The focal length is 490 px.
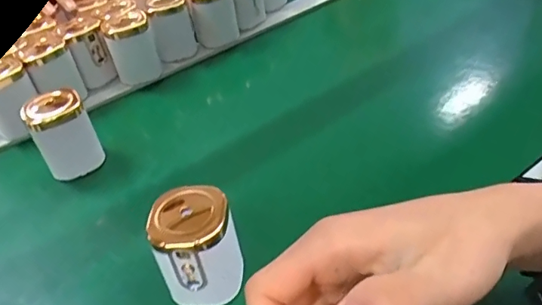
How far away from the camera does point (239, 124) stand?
0.740 metres

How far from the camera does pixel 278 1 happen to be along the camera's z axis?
2.372 ft

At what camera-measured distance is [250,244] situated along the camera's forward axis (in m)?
0.495

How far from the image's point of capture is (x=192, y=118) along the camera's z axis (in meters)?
0.684

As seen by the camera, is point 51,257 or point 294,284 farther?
point 51,257

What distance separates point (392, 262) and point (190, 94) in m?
0.510

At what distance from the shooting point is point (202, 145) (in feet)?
2.308

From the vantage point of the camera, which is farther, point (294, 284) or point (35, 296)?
point (35, 296)

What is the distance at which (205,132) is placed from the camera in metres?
0.704

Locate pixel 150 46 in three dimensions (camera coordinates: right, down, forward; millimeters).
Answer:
(-146, -129, 592)

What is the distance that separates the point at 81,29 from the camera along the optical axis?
0.586 m

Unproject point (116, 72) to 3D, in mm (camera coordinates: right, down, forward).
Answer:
(-192, -100, 606)

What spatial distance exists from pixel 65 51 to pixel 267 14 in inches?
11.19

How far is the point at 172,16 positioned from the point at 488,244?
1.640 feet

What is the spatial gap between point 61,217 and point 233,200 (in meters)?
0.164

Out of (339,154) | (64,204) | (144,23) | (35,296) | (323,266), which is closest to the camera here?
(323,266)

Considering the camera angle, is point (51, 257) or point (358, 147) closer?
point (51, 257)

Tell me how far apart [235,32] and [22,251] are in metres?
0.383

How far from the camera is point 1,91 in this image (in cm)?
52.2

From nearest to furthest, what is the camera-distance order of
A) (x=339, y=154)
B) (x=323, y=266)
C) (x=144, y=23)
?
1. (x=323, y=266)
2. (x=339, y=154)
3. (x=144, y=23)

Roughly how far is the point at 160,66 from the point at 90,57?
83 mm

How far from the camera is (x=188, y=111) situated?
67.7 cm

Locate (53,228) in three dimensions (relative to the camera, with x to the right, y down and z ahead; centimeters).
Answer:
(-19.7, 6.9, 44.1)
